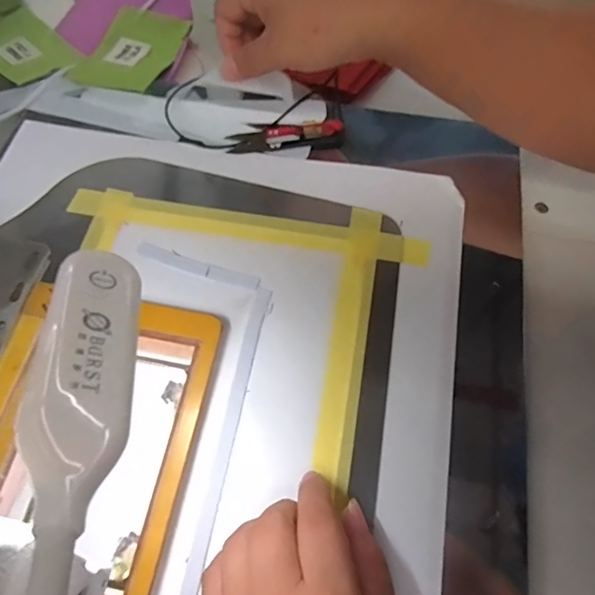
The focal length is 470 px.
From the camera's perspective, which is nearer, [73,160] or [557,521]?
[557,521]

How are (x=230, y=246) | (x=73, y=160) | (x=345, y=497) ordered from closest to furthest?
(x=345, y=497) < (x=230, y=246) < (x=73, y=160)

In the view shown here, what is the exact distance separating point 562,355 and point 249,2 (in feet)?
1.139

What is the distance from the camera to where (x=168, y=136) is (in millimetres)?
416

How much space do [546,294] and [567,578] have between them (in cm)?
19.6

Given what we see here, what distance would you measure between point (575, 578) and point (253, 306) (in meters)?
0.275

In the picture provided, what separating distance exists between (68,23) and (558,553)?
0.668 metres

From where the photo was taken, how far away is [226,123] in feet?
1.397

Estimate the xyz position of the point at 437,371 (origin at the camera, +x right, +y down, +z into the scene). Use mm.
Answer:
(99, 53, 330)

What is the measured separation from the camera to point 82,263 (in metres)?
0.173

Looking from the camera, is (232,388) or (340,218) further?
(340,218)

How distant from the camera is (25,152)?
0.406 metres

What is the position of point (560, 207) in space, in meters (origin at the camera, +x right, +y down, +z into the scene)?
(0.233, -0.080, 0.413)

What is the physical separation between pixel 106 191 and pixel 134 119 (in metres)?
0.081

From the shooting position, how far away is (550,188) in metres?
0.420

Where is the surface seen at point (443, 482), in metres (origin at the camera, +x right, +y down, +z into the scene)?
(0.095, 0.120, 0.302)

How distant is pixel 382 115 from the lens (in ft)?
1.458

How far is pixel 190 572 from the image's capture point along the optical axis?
28.0 cm

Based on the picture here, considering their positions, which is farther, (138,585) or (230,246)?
(230,246)

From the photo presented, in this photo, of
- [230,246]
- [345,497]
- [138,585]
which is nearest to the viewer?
[138,585]

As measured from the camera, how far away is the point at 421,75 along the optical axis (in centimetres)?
34.2

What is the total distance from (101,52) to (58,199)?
7.92 inches

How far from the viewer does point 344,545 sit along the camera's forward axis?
22.9cm
